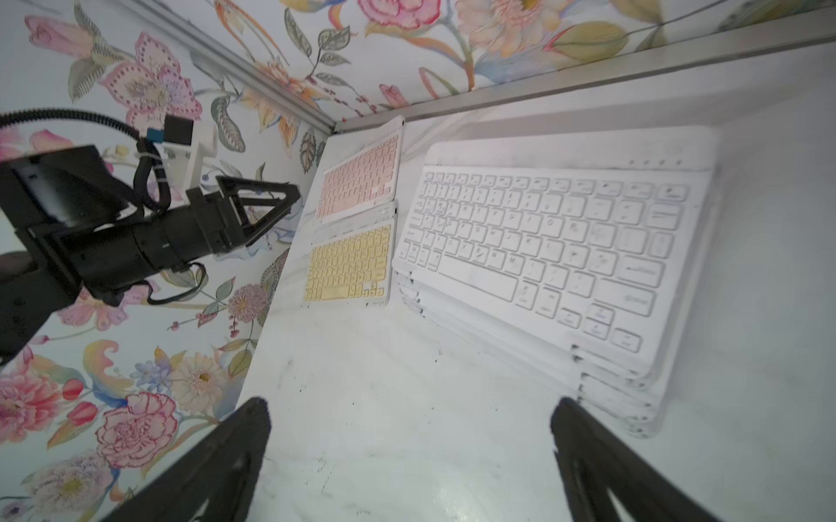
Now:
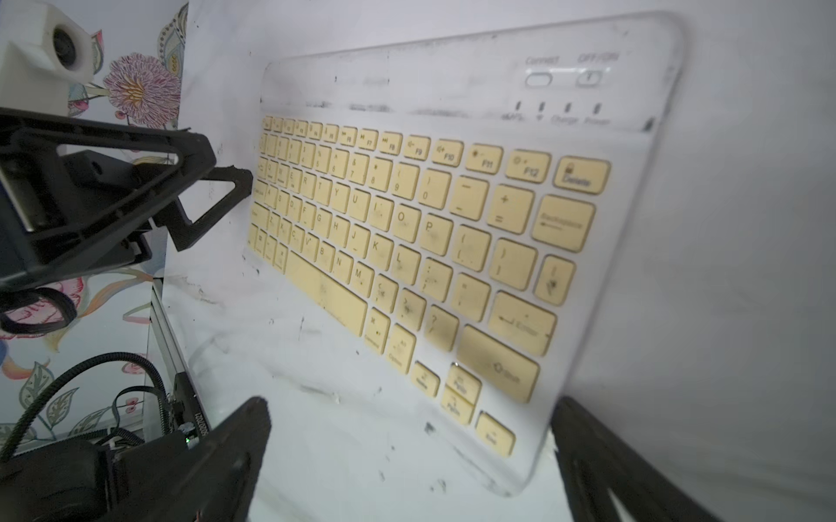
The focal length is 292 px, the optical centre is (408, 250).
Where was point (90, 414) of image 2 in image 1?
out of view
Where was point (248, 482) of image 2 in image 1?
on the gripper
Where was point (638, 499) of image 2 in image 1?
on the gripper
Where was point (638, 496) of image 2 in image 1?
on the gripper
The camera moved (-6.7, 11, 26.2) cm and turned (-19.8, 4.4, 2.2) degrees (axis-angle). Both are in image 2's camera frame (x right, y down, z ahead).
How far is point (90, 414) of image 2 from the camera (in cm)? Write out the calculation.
Same point in image 1: out of view, so can't triangulate
Depth ≈ 51.7 cm
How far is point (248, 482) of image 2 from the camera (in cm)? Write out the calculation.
Same point in image 1: it moves with the camera, so can't triangulate
Depth ≈ 8.6 cm
